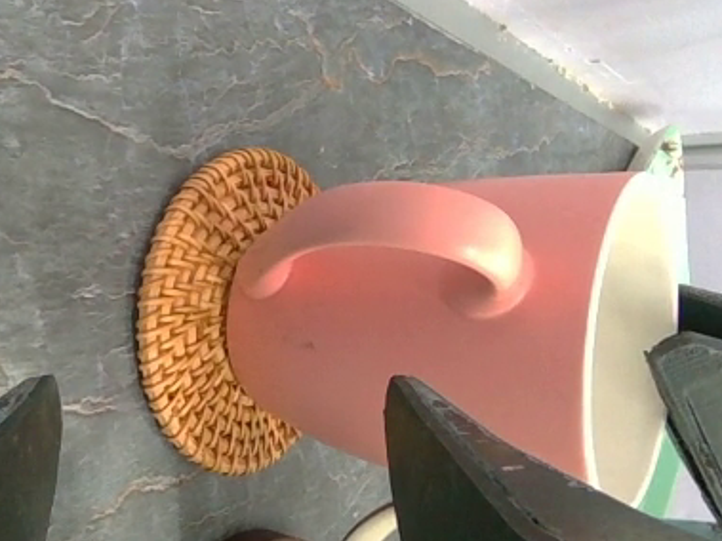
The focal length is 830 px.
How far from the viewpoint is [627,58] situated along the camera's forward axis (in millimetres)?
534

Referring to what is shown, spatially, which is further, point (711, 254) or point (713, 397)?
point (711, 254)

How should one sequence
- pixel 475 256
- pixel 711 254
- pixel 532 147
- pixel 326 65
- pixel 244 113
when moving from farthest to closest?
pixel 711 254 > pixel 532 147 > pixel 326 65 > pixel 244 113 > pixel 475 256

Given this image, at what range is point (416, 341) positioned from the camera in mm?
191

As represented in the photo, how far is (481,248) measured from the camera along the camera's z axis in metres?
0.176

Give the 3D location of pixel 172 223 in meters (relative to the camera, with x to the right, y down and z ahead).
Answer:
(-0.051, -0.012, 0.217)

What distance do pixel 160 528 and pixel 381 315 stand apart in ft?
0.296

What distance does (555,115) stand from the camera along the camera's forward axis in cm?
49.9

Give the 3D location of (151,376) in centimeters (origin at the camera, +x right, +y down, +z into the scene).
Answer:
(-5.6, 2.8, 21.2)

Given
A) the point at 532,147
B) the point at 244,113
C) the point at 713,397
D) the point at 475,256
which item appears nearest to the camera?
the point at 475,256

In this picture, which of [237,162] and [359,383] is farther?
[237,162]

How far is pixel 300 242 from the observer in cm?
19.8

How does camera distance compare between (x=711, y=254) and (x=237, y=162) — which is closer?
(x=237, y=162)

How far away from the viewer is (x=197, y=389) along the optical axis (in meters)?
0.226

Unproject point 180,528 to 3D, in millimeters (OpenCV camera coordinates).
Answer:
(-52, 74, 230)

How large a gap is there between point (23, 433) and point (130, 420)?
3.95 inches

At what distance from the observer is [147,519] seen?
0.218 m

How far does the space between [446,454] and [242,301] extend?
126 mm

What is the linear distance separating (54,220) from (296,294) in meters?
0.063

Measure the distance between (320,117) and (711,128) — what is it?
57.8 centimetres

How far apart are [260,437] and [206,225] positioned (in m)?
0.070

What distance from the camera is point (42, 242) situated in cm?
18.5

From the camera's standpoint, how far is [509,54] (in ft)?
1.437
